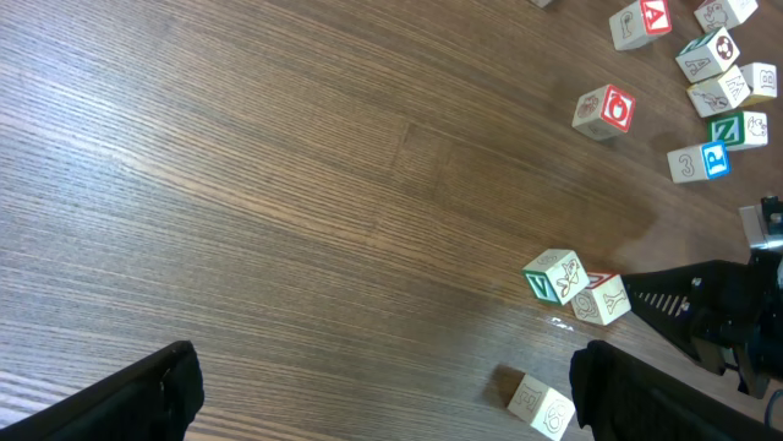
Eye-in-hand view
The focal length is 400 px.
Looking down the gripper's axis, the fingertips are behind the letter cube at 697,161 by 25.8 cm.
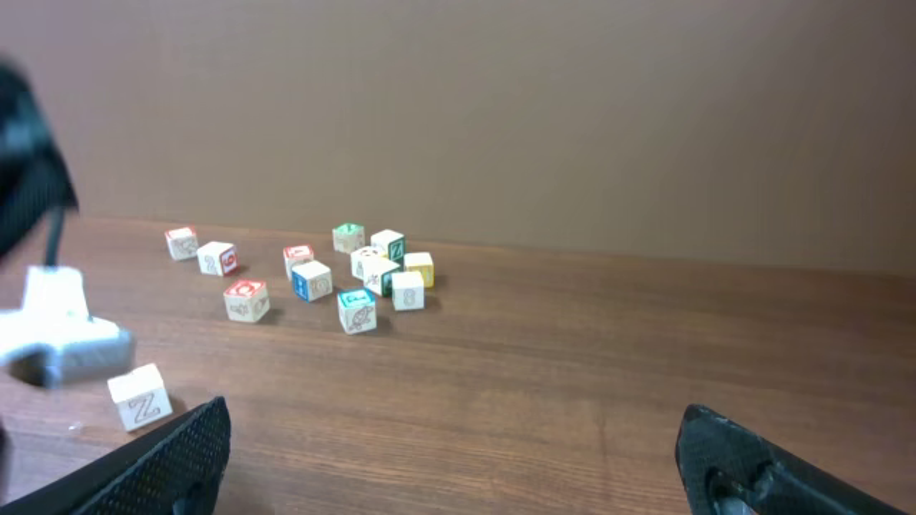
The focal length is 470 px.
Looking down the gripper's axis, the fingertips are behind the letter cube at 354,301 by 30.3 cm.
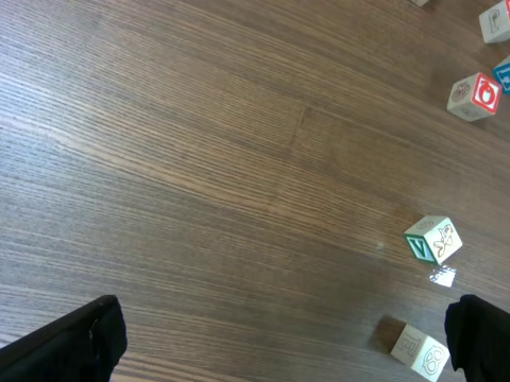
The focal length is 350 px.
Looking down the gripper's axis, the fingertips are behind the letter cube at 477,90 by 24.2 cm.
